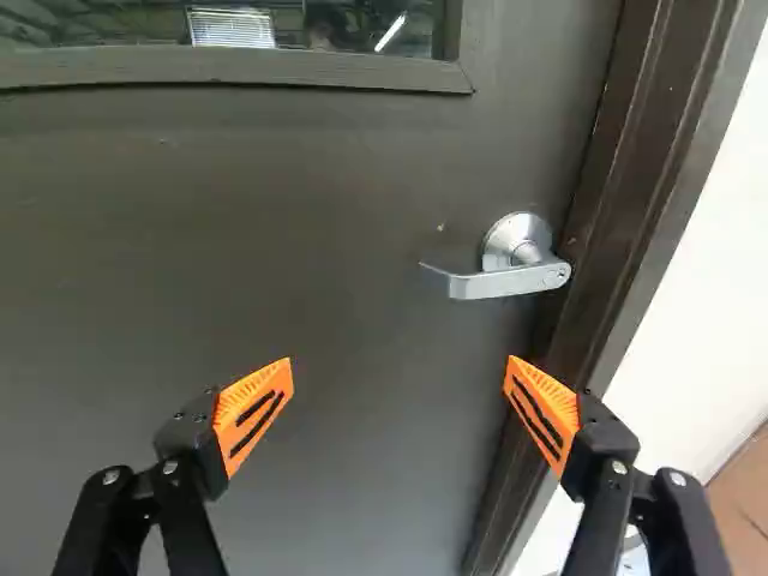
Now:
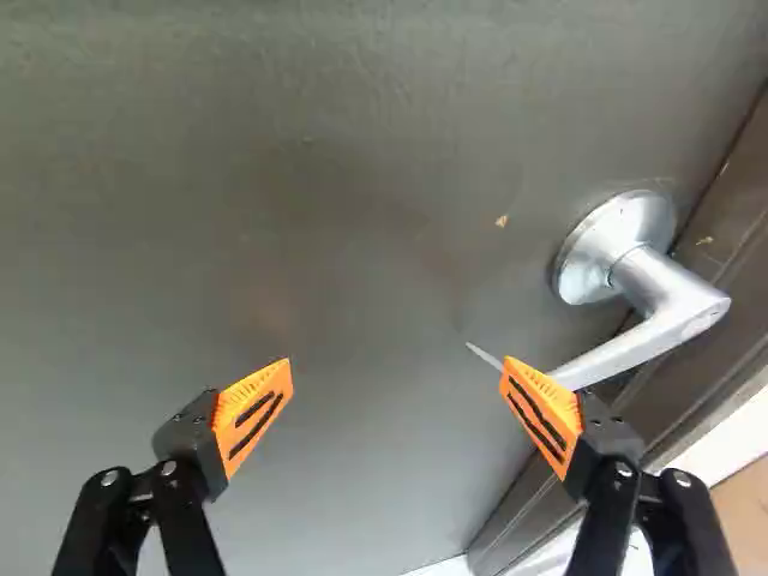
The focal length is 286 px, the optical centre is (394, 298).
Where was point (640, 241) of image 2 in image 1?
[525, 240]
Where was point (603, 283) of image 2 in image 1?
[507, 264]
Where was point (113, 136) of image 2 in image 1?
[244, 176]
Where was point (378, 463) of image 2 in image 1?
[369, 424]
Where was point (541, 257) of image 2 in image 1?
[469, 251]
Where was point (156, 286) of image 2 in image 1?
[245, 256]
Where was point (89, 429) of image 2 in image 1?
[171, 363]
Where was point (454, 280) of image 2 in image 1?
[415, 263]
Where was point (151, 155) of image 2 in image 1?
[260, 186]
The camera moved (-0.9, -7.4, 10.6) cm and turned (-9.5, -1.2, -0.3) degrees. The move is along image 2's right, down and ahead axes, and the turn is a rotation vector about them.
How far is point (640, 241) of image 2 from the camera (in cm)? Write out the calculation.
Same point in image 1: (525, 240)
Lens distortion: small
Without the rotation = (525, 240) rotated by (9.5, 1.2, 0.3) degrees = (540, 188)
Shift in x = 540 - 640 = -100 px
Pixels from centre = 540 - 394 = 146 px
Depth = (focal length × move right - pixels from centre × move ahead) / shift = (286 × (-0.9) - 146 × 10.6) / (-100) = (-257.4 - 1547.6) / (-100) = -1805 / (-100) = 18.1 cm
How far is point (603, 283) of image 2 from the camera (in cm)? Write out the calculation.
Same point in image 1: (507, 264)
Lens distortion: small
Without the rotation = (507, 264) rotated by (9.5, 1.2, 0.3) degrees = (518, 215)
Shift in x = 518 - 603 = -85 px
Pixels from centre = 518 - 394 = 124 px
Depth = (focal length × move right - pixels from centre × move ahead) / shift = (286 × (-0.9) - 124 × 10.6) / (-85) = (-257.4 - 1314.4) / (-85) = -1571.8 / (-85) = 18.5 cm
